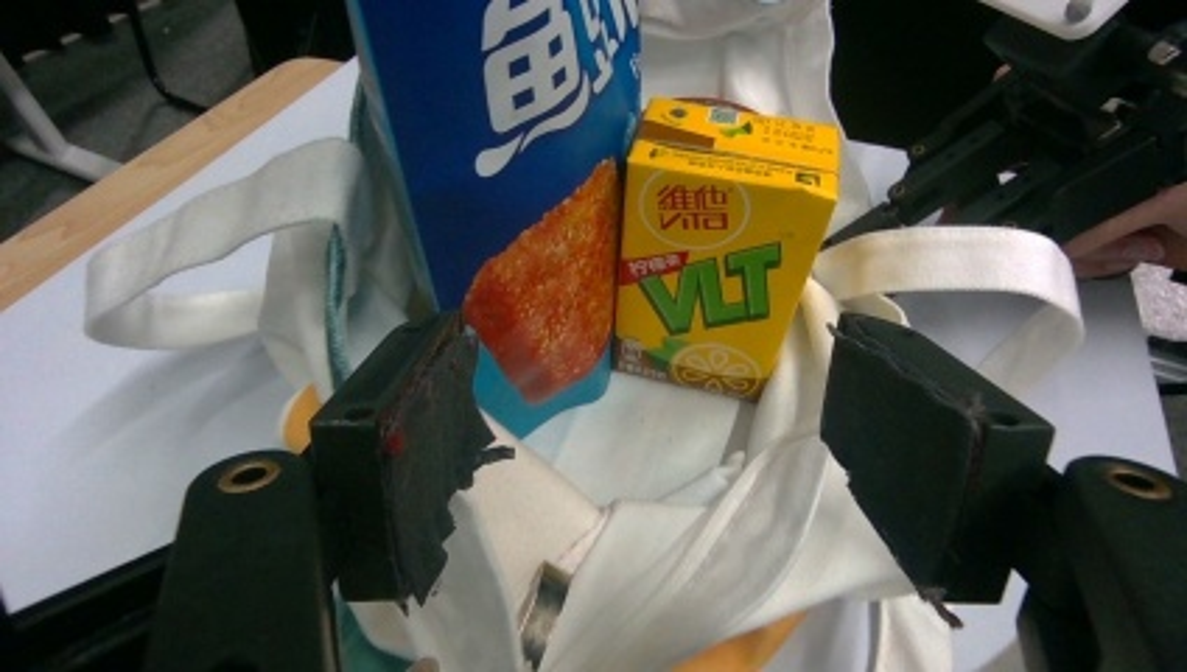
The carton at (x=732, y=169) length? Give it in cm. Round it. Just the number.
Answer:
11
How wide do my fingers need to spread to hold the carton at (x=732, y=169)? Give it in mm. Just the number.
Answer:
61
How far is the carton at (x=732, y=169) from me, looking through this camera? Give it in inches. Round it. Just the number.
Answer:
7
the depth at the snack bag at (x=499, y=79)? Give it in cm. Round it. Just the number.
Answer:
13
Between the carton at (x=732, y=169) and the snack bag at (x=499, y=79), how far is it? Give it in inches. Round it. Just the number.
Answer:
3
